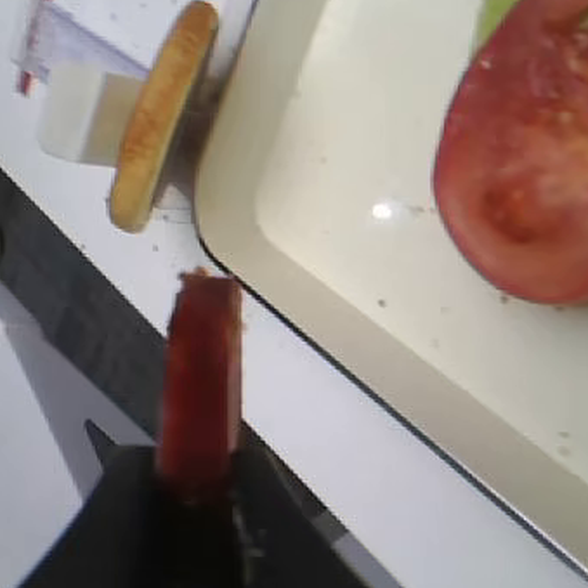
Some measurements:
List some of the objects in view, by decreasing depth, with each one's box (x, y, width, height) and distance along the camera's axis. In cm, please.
white block: [38, 62, 106, 105]; 33.3 cm
tomato slice: [158, 272, 83, 231]; 10.9 cm

